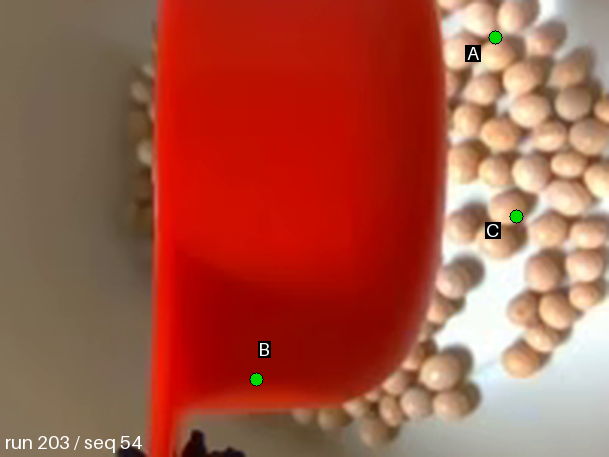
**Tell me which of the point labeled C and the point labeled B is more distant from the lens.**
point labeled C

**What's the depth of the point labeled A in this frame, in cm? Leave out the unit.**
20.0

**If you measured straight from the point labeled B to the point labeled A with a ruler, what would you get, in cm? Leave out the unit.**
12.4

